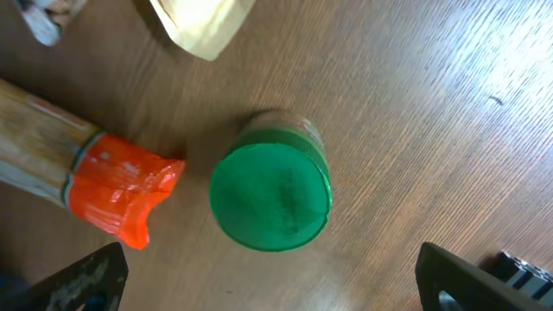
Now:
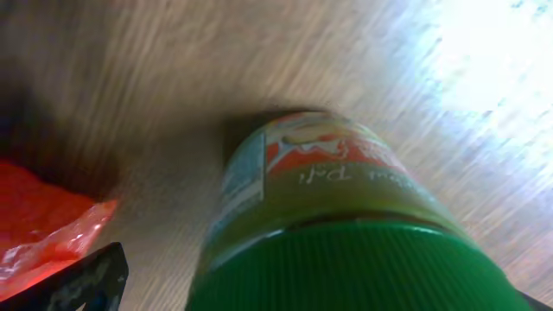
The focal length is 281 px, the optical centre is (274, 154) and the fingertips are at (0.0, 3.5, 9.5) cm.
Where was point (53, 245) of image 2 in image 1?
[159, 182]
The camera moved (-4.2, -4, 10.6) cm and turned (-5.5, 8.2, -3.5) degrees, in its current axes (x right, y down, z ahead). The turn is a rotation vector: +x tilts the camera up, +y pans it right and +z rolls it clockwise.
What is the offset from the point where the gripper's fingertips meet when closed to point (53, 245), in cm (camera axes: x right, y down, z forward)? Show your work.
Same point in image 1: (159, 182)
Lens distortion: small
Without the rotation = (159, 182) rotated by (5.5, -8.2, 3.5) degrees = (109, 147)
Shift in y = 147 - 245 = -98 px
Pixels from centre = 147 - 154 = -7 px
Depth = (focal length * move down - pixels from centre * move ahead) / shift = (281 * (-4) - (-7) * 10.6) / (-98) = (-1124 - (-74.2)) / (-98) = -1049.8 / (-98) = 10.7 cm
Right of the camera = (x - centre x) * depth / focal length = (53 - 274) * 10.7 / 281 = -8.4 cm
Down from the camera = (y - centre y) * depth / focal length = (245 - 154) * 10.7 / 281 = 3.5 cm
Offset = (right, down, depth) - fingertips = (-8.4, 3.5, 10.7) - (0.0, 3.5, 9.5) = (-8.4, 0.0, 1.2) cm
Would the fingertips close on that exact spot? no
